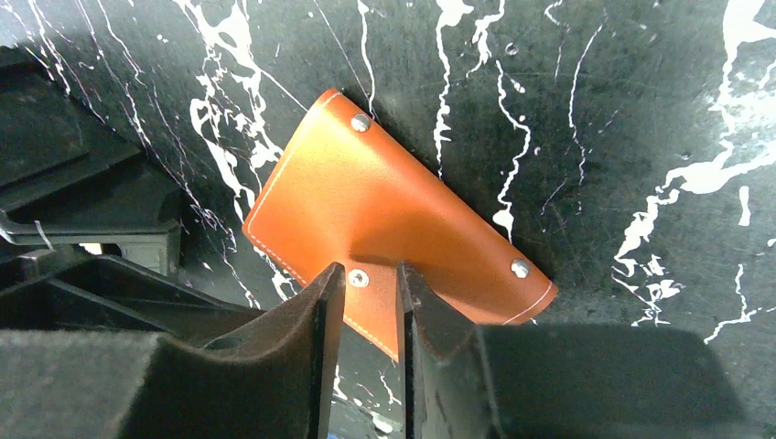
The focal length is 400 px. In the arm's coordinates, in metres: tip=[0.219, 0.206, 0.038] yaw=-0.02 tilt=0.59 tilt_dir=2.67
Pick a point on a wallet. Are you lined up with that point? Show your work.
Wallet: at (354, 208)
Where the gripper would land: (379, 257)
Gap right in the picture ≈ -0.010 m
Gap up in the picture ≈ 0.019 m
Picture right, in the arm's axes = (cos(yaw), sin(yaw)) = (cos(-0.02), sin(-0.02)) = (1.000, -0.020)
Picture up, in the arm's axes = (-sin(yaw), cos(yaw)) = (0.020, 1.000)
Move = gap right × picture right + gap up × picture up = -0.010 × (1.000, -0.020) + 0.019 × (0.020, 1.000) = (-0.010, 0.019) m
Goal = tip + move = (0.219, 0.206) + (-0.010, 0.019) = (0.209, 0.225) m
Distance to move = √((-0.010)² + 0.019²) = 0.021 m
Lined up (within 0.02 m)? 0.021 ≥ 0.02, so no
